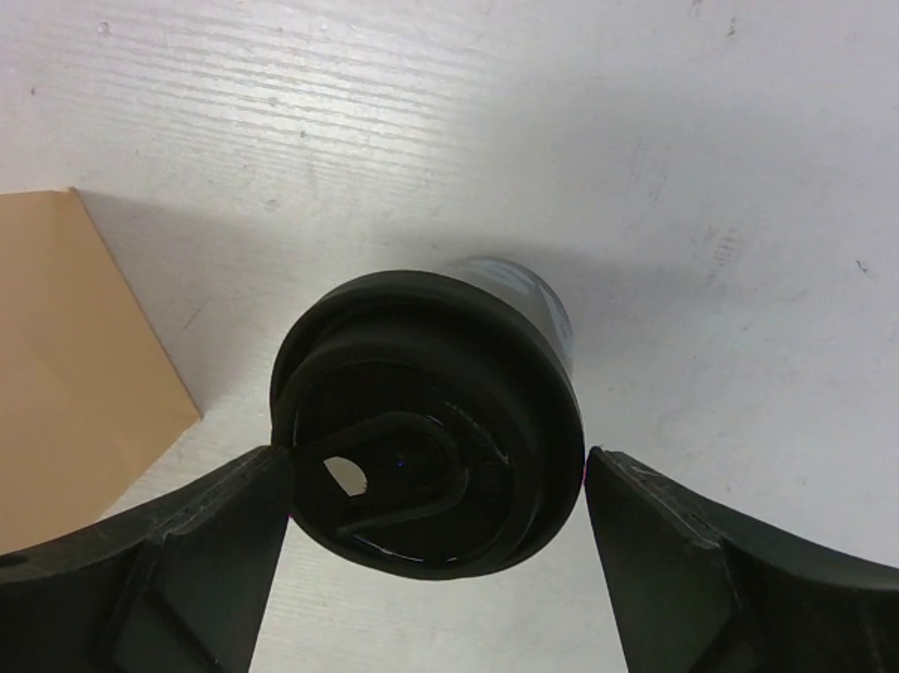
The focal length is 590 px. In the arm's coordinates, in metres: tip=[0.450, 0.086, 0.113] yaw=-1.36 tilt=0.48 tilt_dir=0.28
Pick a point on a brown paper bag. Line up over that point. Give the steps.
Brown paper bag: at (75, 395)
Going straight down, the gripper lands at: (428, 430)
Error right in the picture ≈ -0.125 m
Error up in the picture ≈ -0.016 m (measured parallel to the ground, though from here the point appears above the landing spot)
Picture right, in the arm's axes = (cos(yaw), sin(yaw)) = (cos(-1.36), sin(-1.36)) = (0.209, -0.978)
Picture up, in the arm's axes = (-sin(yaw), cos(yaw)) = (0.978, 0.209)
Move = error right · picture right + error up · picture up = -0.125 · (0.209, -0.978) + (-0.016) · (0.978, 0.209) = (-0.042, 0.119) m
New position = tip + move = (0.450, 0.086) + (-0.042, 0.119) = (0.408, 0.205) m
Length of the move = √((-0.042)² + 0.119²) = 0.126 m
Lined up already (within 0.02 m)? 0.126 ≥ 0.02, so no
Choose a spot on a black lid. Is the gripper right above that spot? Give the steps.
Black lid: at (424, 422)
Going straight down, the gripper lands at: (428, 430)
Error right in the picture ≈ -0.001 m
Error up in the picture ≈ 0.005 m
Picture right, in the arm's axes = (cos(yaw), sin(yaw)) = (cos(-1.36), sin(-1.36)) = (0.209, -0.978)
Picture up, in the arm's axes = (-sin(yaw), cos(yaw)) = (0.978, 0.209)
Move = error right · picture right + error up · picture up = -0.001 · (0.209, -0.978) + 0.005 · (0.978, 0.209) = (0.005, 0.002) m
New position = tip + move = (0.450, 0.086) + (0.005, 0.002) = (0.455, 0.088) m
Length of the move = √(0.005² + 0.002²) = 0.005 m
Lined up (within 0.02 m)? 0.005 < 0.02, so yes
